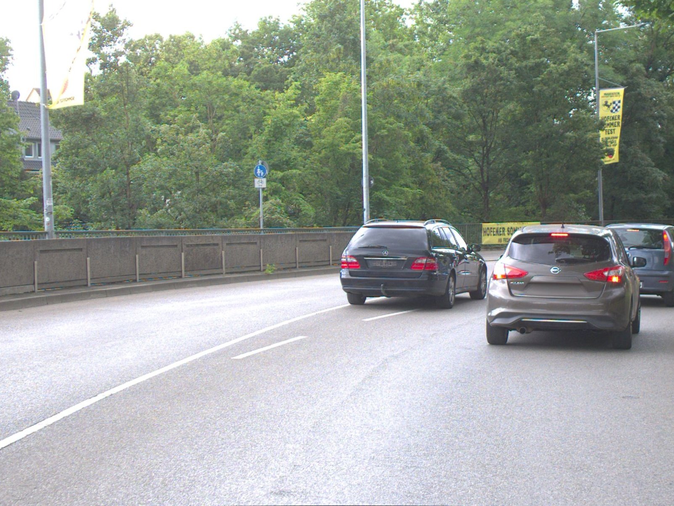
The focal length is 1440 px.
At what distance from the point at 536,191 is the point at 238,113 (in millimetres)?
26556

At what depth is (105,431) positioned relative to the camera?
10513 mm

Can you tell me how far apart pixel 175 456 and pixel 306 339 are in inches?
348

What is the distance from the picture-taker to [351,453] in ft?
32.1

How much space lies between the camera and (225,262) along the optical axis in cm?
3195

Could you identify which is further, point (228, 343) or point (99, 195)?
point (99, 195)

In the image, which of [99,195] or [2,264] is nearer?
[2,264]

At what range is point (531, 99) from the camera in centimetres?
6667

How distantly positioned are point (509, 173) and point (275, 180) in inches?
910

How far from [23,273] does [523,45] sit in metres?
55.2

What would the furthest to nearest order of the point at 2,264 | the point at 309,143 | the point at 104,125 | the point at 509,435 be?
the point at 309,143, the point at 104,125, the point at 2,264, the point at 509,435

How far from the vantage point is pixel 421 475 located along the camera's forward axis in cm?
898

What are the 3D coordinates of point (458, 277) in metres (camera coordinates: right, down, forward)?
(2.03, 0.41, 24.08)

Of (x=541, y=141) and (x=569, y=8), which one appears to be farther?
(x=569, y=8)

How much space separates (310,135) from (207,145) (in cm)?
851

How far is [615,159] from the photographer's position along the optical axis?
229ft

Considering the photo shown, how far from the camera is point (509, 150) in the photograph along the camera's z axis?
73771mm

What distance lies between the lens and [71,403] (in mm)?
11948

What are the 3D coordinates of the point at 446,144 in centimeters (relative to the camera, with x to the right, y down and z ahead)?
(457, -450, 6033)

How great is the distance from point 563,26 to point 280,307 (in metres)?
52.1

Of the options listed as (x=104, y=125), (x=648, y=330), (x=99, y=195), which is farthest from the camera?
(x=99, y=195)

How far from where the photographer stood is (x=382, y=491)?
8.52 metres

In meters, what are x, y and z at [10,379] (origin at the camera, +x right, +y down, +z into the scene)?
(-3.08, 1.19, 13.63)
